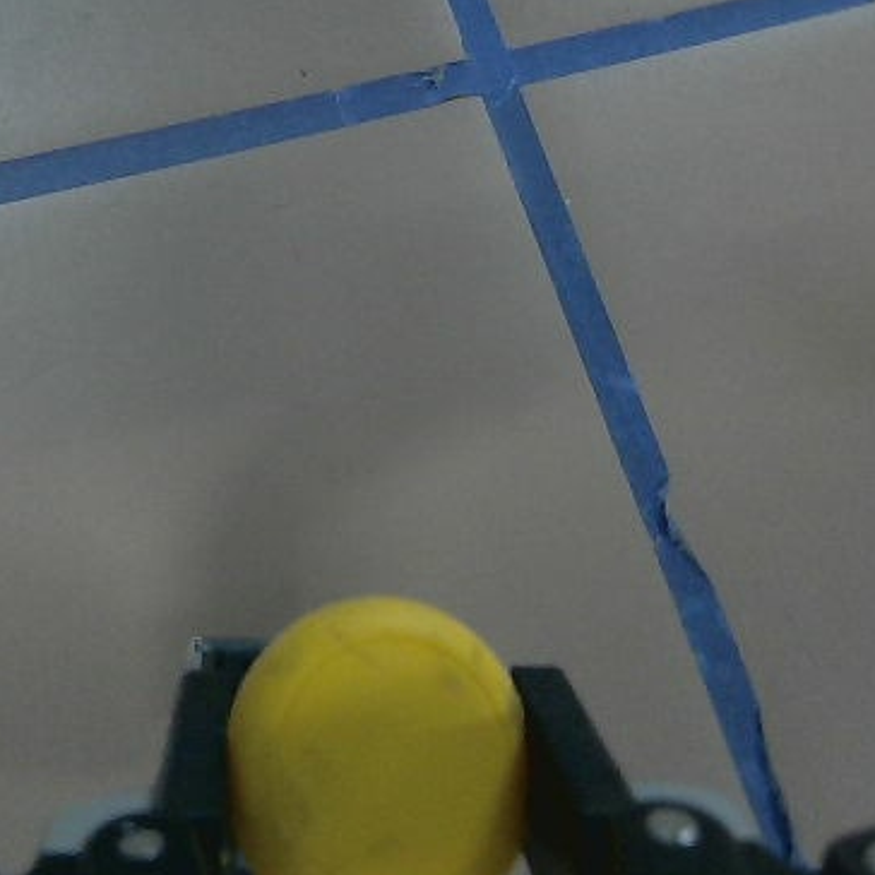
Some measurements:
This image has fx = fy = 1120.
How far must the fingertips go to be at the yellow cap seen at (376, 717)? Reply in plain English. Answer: From the end effector fingertips to the yellow cap seen at (376, 717) it is 0.027 meters.
